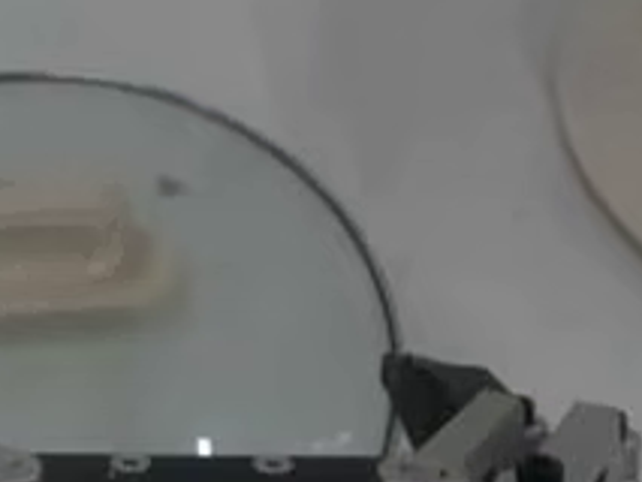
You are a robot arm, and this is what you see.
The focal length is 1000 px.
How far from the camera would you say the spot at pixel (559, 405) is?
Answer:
36.1 cm.
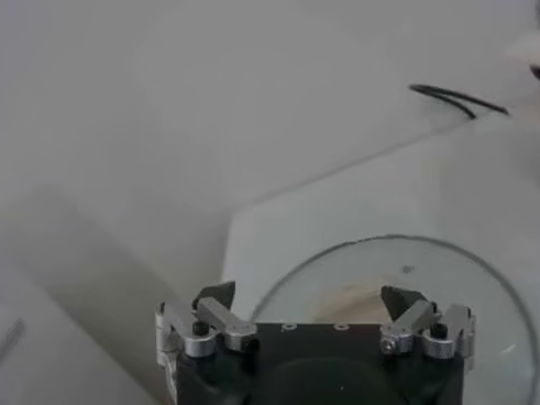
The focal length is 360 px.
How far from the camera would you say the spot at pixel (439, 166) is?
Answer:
51.4 cm.
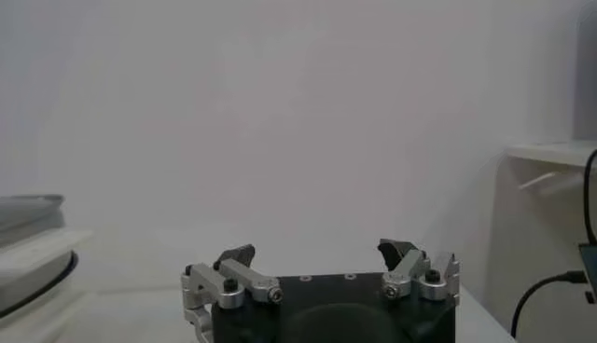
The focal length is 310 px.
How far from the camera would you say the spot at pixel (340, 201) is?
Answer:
59.2 cm.
